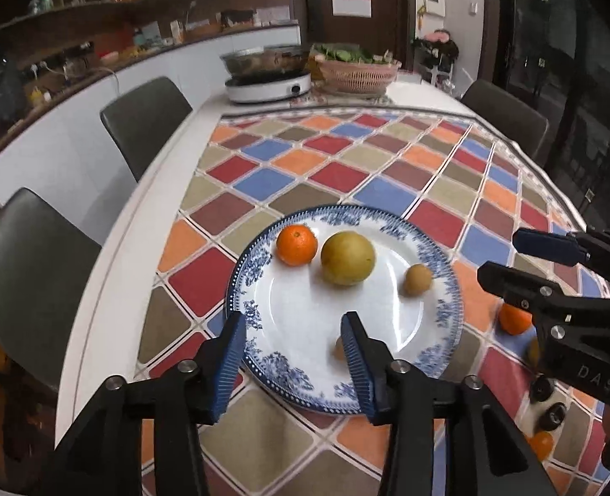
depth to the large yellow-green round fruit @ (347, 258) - 21 cm.
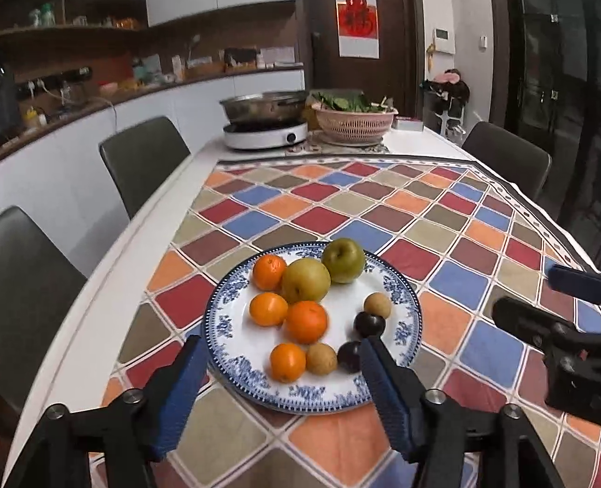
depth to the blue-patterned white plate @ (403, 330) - 25 cm.
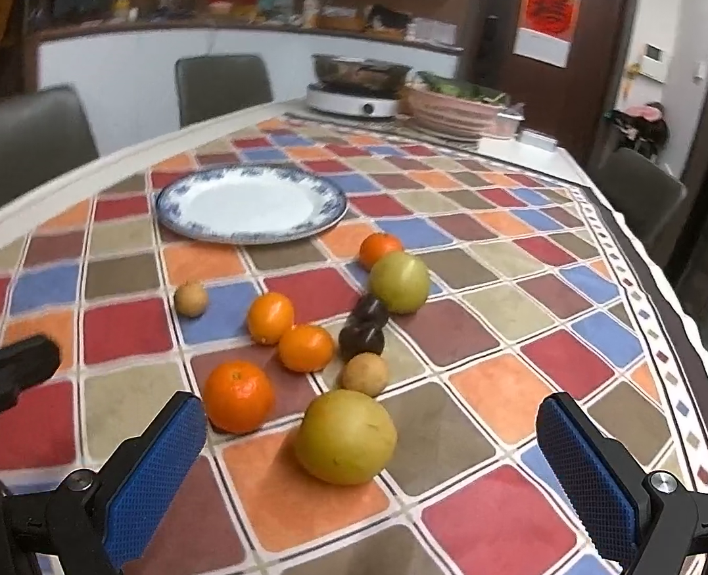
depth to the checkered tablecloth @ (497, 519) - 18 cm.
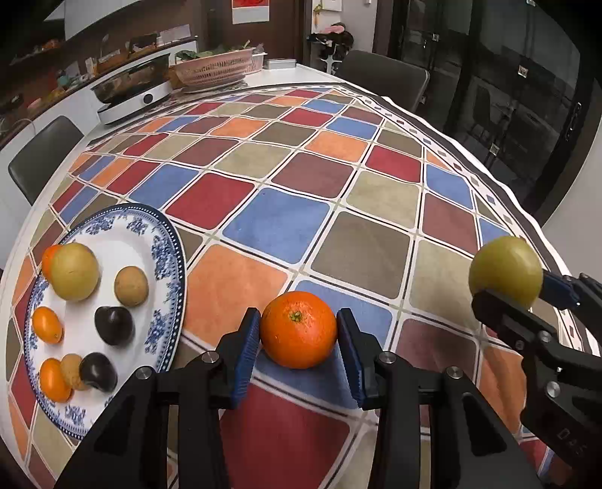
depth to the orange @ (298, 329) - 10 cm.
